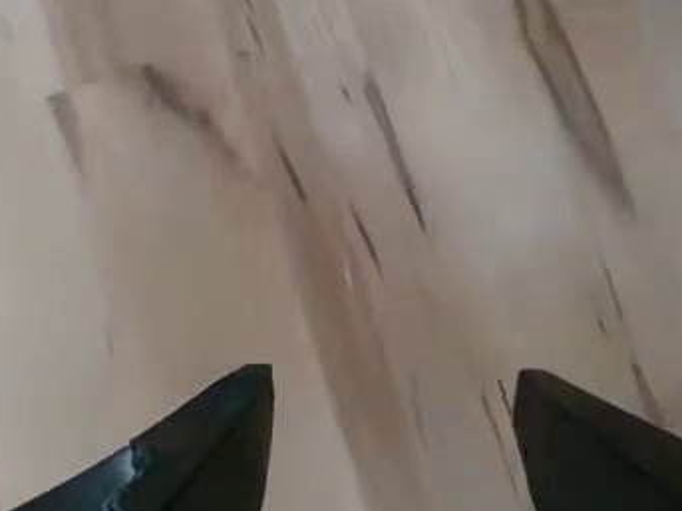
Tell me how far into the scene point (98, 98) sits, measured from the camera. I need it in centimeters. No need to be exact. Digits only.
15

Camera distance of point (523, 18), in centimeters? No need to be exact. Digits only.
14

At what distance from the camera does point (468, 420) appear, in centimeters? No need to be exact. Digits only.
15

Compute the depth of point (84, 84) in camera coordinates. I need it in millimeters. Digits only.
150

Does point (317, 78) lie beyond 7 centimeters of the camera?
Yes.

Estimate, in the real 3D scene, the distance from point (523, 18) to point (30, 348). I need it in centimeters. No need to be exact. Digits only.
14

